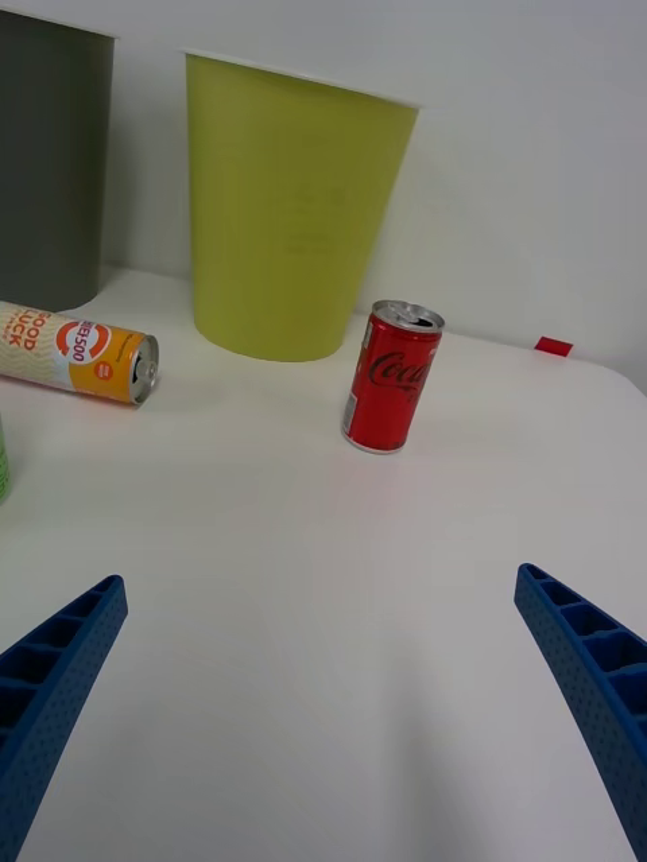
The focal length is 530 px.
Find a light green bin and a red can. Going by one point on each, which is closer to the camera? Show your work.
Light green bin: pixel (289, 205), depth: about 41.2 cm
Red can: pixel (398, 348), depth: about 35.3 cm
Comparison: 35.3 < 41.2
Closer to the camera: red can
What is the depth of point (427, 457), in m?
0.412
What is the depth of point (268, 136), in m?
0.381
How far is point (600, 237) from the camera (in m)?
0.594
